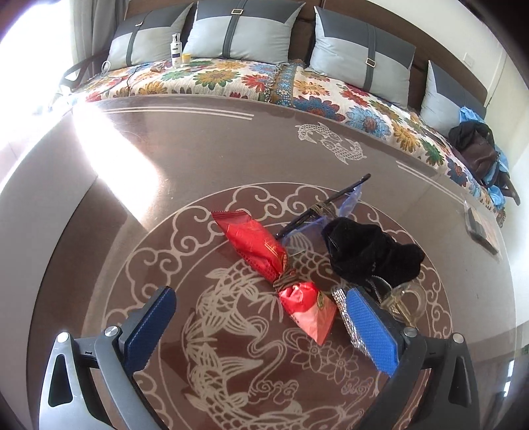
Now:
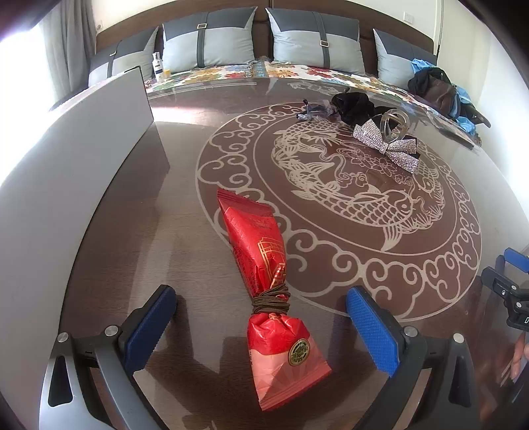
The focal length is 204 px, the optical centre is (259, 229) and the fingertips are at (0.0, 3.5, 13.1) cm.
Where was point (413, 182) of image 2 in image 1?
[370, 386]
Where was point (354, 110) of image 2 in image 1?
[352, 265]
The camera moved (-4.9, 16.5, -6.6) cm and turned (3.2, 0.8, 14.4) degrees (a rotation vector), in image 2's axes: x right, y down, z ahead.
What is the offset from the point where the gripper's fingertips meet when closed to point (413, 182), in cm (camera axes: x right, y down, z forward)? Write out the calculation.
In image 1: (370, 386)
Lens distortion: too large to triangulate
Depth by eye ≈ 17.6 cm
Right of the camera ≈ 17.3 cm
Down from the camera ≈ -5.3 cm
From the fingertips = (right, down, depth) - fingertips = (17.3, -5.3, 17.6) - (0.0, 3.5, 13.1) = (17.3, -8.8, 4.5) cm
Would closing now pinch that exact spot? no
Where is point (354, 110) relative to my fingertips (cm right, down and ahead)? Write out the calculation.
In image 1: (352, 265)
Lens distortion: too large to triangulate
Depth by eye ≈ 20.1 cm
Right of the camera ≈ 11.9 cm
Down from the camera ≈ -14.7 cm
From the fingertips = (right, down, depth) - fingertips = (11.9, -14.7, 20.1) - (0.0, 3.5, 13.1) = (11.9, -18.2, 7.0) cm
Would closing now pinch that exact spot? no
